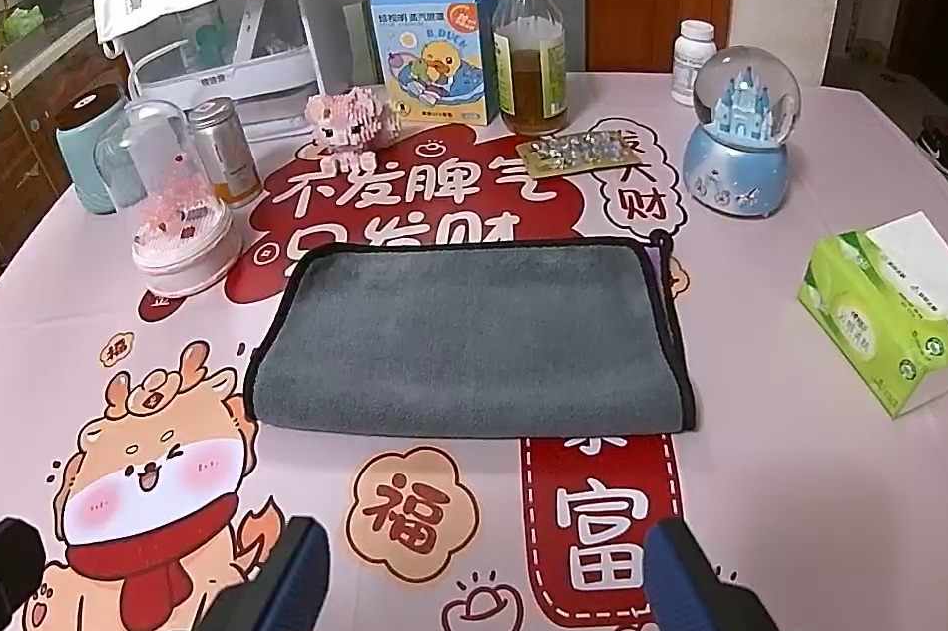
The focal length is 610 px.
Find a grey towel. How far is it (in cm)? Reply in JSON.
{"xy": [541, 336], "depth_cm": 43.3}
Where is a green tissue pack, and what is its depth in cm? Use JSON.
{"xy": [890, 291], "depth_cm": 36.0}
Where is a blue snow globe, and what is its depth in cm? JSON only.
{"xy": [745, 94], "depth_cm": 45.4}
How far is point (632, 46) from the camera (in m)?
0.726
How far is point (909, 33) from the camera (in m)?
2.229
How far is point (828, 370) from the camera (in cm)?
40.2
